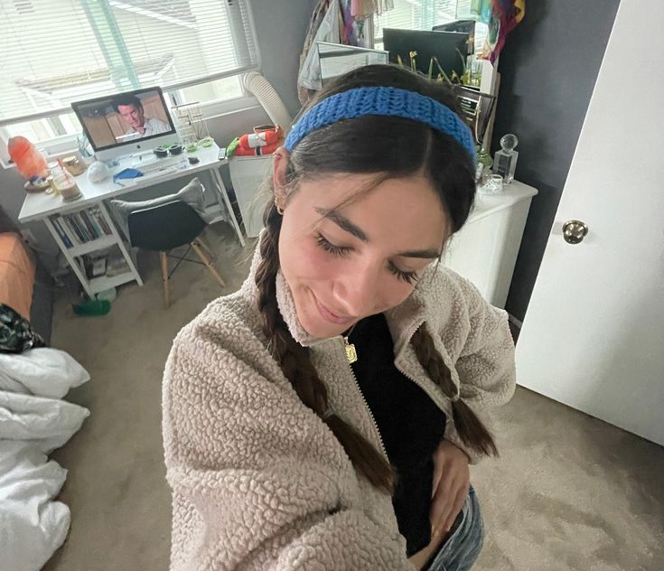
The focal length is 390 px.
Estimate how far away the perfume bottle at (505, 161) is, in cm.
145.8
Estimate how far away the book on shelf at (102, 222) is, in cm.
237.3
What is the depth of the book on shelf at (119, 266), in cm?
256.4
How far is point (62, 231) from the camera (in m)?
2.287
